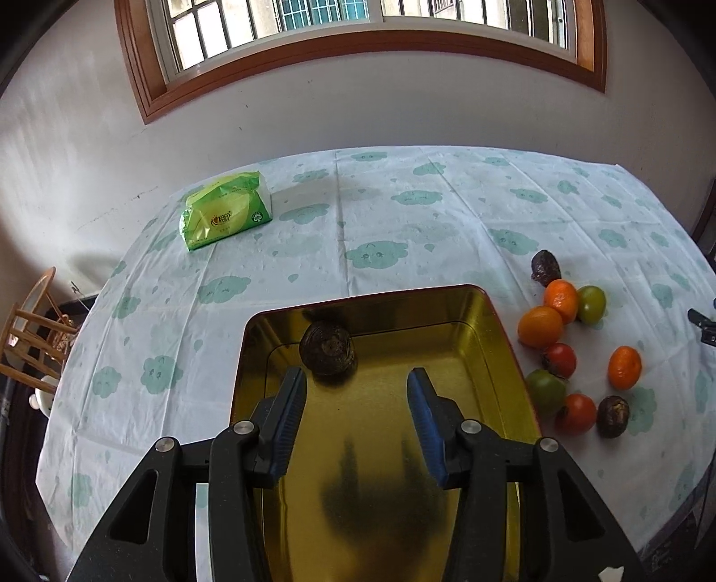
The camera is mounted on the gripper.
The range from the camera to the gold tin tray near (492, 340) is 172 millimetres.
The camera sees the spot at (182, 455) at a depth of 64 millimetres.
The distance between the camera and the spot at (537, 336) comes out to 181 millimetres.
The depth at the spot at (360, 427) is 180 millimetres.
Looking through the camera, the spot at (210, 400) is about 203 millimetres away.
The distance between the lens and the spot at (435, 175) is 397 millimetres.
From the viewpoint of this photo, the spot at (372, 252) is 292 millimetres away.
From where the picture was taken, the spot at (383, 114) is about 630 millimetres away.
